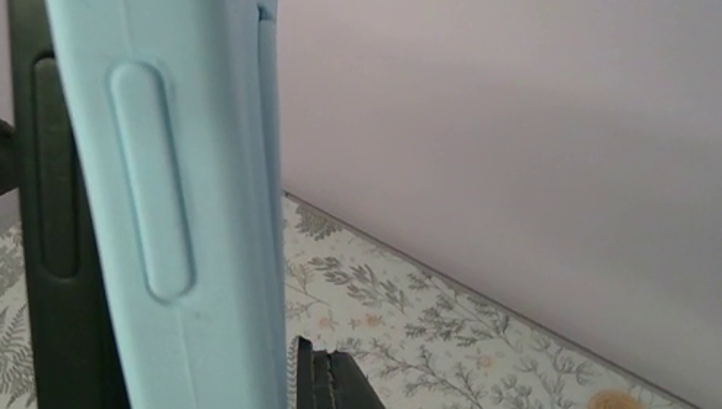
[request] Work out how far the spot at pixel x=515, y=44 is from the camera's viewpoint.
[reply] Depth: 37.9 cm.
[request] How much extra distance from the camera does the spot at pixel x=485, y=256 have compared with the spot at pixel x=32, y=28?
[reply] About 49.0 cm further away.
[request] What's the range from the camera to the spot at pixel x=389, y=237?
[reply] 60.9 cm.
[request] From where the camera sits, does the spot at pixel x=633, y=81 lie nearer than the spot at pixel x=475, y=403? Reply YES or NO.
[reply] YES
